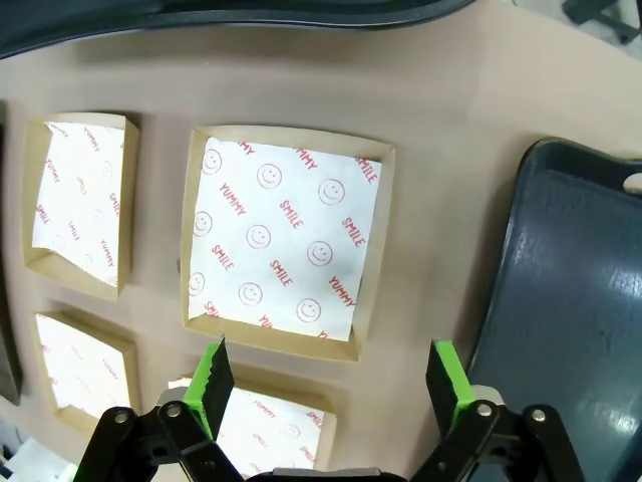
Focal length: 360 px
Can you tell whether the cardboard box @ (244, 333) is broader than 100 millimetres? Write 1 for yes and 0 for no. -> 1
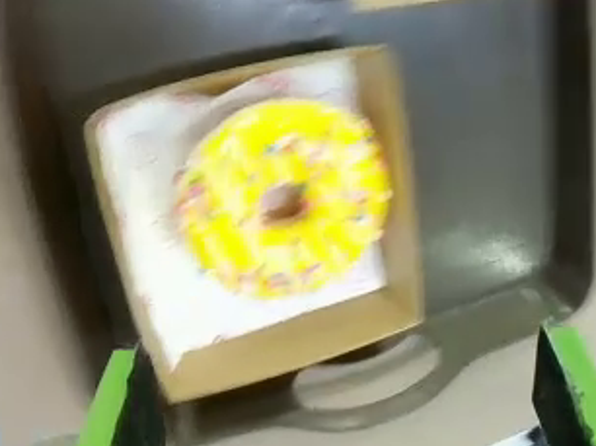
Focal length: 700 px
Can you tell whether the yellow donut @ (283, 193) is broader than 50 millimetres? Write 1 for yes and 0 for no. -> 1
